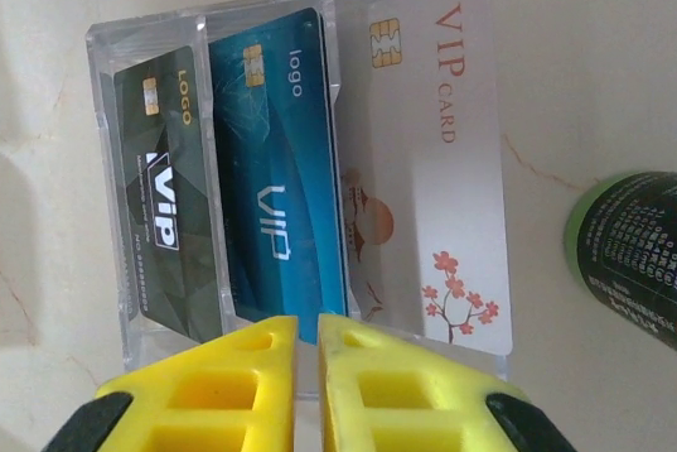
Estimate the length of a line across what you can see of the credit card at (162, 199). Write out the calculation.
Real size ≈ 8.3 cm
Endpoints: (149, 61), (176, 329)
Apparent size = sqrt((176 - 149)^2 + (329 - 61)^2) = 269 px
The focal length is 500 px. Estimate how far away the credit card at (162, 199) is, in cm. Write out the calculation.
Distance = focal length * real size / apparent size = 500 * 8.3 / 269 = 15.4 cm
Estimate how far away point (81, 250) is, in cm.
18.4
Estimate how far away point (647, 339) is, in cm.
17.2
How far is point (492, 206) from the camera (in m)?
0.109
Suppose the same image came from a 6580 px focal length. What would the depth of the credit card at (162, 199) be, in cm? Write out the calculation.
Distance = focal length * real size / apparent size = 6580 * 8.3 / 269 = 203.0 cm
